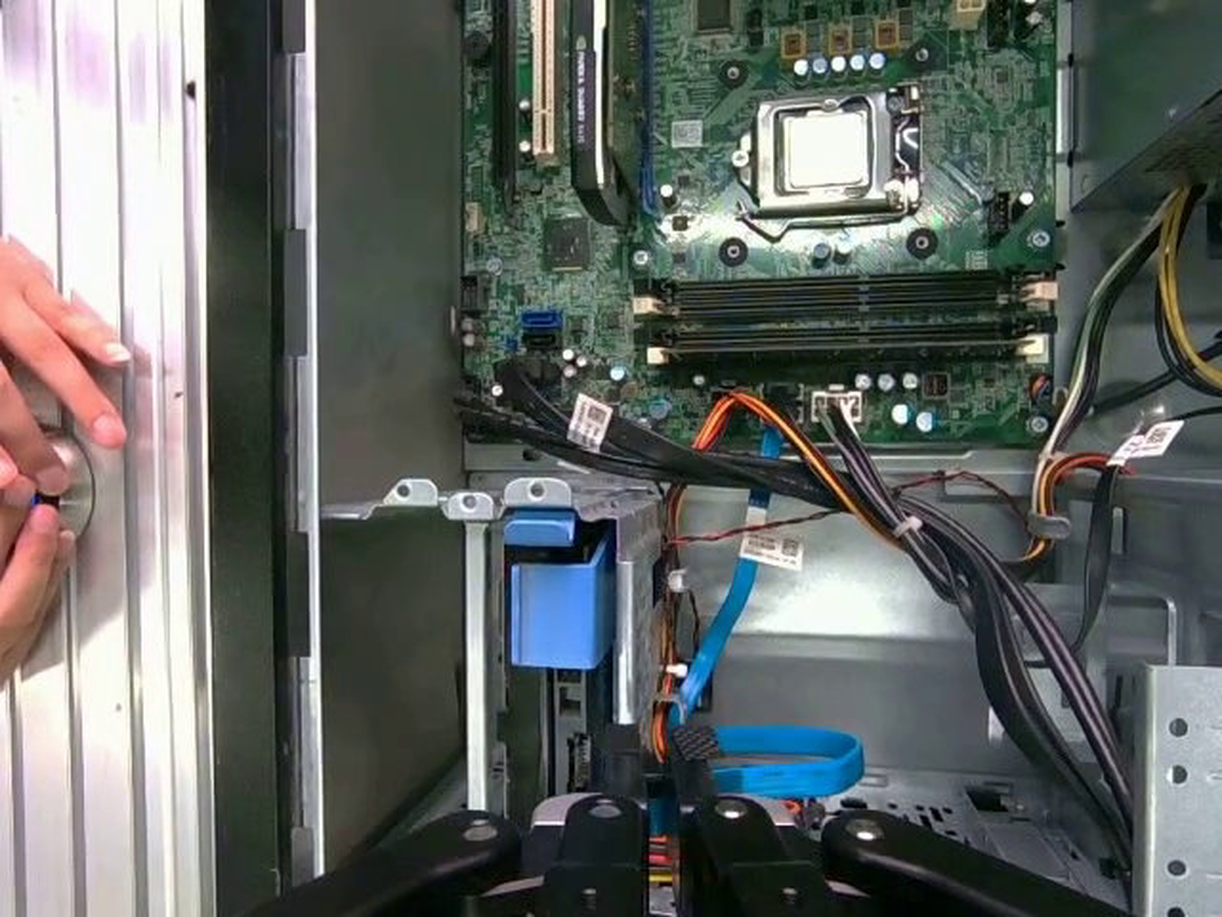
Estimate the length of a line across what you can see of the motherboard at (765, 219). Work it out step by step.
Actual size ≈ 24.5 cm
Endpoints: (464, 215), (1056, 223)
Size in pixels = √((1056 − 464)² + (223 − 215)²) = 592 px
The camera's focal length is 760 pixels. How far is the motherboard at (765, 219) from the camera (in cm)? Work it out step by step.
Distance from the camera = focal length × actual size ÷ size in pixels = 760 × 24.5 ÷ 592 = 31.5 cm
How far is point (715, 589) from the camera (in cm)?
33.6
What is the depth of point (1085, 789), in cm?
19.5
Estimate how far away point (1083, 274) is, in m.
0.30
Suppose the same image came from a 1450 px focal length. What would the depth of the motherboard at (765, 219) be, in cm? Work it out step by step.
Distance from the camera = focal length × actual size ÷ size in pixels = 1450 × 24.5 ÷ 592 = 60.0 cm
